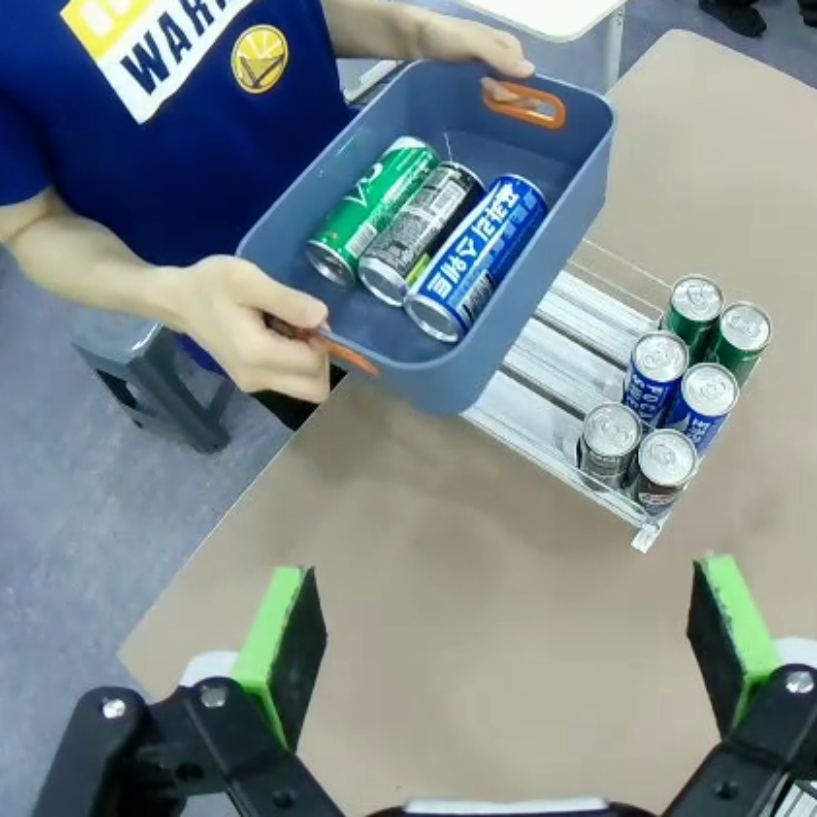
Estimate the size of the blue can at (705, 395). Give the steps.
True span ~ 7.2 cm
Edge pixels: (684, 432), (724, 366)
Span in the image = sqrt((724 - 684)**2 + (432 - 366)**2) = 77 px
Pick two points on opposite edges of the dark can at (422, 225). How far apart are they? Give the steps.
True span ~ 13.0 cm
Edge pixels: (373, 292), (465, 167)
Span in the image = sqrt((465 - 373)**2 + (292 - 167)**2) = 155 px
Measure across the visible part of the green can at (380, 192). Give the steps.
True span ~ 14.2 cm
Edge pixels: (322, 274), (417, 140)
Span in the image = sqrt((417 - 322)**2 + (274 - 140)**2) = 164 px
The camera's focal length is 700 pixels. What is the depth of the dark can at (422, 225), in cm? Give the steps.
Distance = focal length * true span / span in the image = 700 * 13.0 / 155 = 58.7 cm
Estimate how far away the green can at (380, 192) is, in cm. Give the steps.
Distance = focal length * true span / span in the image = 700 * 14.2 / 164 = 60.6 cm
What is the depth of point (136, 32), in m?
0.446
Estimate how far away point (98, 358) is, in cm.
135.7
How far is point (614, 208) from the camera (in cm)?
86.5
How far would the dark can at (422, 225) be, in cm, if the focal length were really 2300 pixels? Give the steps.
Distance = focal length * true span / span in the image = 2300 * 13.0 / 155 = 192.9 cm
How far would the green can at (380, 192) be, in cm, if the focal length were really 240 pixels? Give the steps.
Distance = focal length * true span / span in the image = 240 * 14.2 / 164 = 20.8 cm
